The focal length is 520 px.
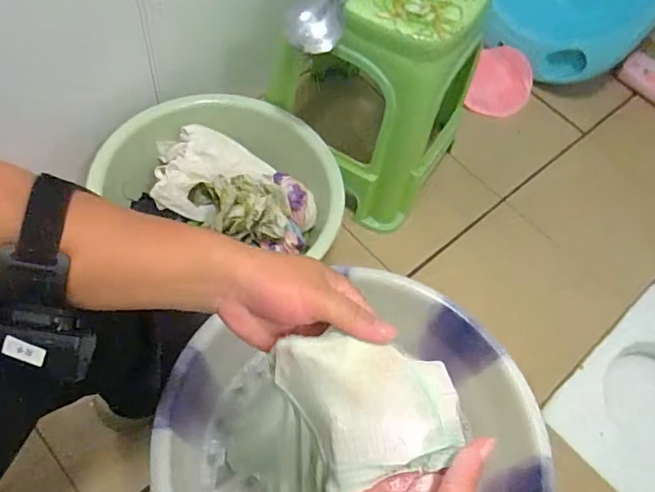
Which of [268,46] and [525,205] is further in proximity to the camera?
[525,205]

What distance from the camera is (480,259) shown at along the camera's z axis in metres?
0.953

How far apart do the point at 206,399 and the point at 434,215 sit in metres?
0.544

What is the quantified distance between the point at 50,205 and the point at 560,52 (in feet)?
3.744

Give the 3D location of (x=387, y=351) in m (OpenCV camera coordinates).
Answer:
(0.034, 0.062, 0.301)

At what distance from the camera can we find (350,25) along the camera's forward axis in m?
0.725

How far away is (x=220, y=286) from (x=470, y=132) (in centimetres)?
87.7

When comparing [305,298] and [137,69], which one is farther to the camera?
[137,69]

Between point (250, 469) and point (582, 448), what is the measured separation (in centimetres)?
59.2

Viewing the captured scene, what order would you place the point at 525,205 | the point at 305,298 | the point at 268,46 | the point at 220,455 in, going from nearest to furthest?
the point at 305,298 < the point at 220,455 < the point at 268,46 < the point at 525,205

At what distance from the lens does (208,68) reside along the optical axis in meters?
0.885

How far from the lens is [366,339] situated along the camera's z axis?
0.301 meters

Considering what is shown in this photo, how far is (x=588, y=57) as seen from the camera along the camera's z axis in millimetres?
1135

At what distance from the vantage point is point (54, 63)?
0.818 meters

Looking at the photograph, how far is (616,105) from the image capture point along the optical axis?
46.20 inches

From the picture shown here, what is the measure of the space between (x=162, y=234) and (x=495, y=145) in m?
0.902

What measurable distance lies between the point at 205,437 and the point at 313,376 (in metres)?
0.428

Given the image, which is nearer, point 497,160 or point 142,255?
point 142,255

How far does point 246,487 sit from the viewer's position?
2.152 ft

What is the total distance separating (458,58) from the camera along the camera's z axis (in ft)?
2.498

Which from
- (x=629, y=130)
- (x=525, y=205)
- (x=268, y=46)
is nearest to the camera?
(x=268, y=46)

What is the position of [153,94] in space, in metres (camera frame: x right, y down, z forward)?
(-0.298, -0.254, 0.902)

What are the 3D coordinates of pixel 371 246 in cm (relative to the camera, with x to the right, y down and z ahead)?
(7.7, 0.4, 94.0)
